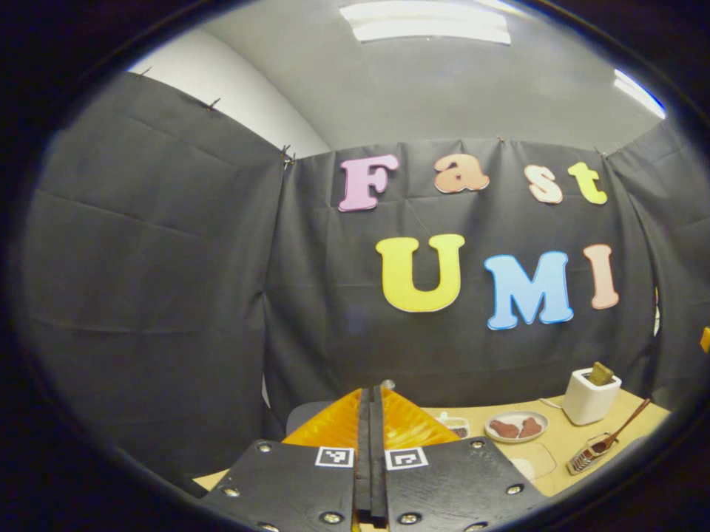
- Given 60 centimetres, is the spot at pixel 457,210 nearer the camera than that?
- No.
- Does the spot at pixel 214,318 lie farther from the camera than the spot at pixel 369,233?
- No.
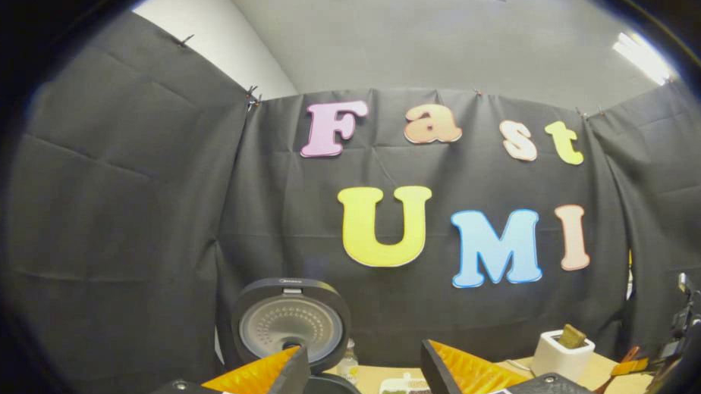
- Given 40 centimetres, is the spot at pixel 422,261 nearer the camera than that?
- No.
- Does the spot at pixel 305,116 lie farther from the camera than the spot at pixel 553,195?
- Yes.
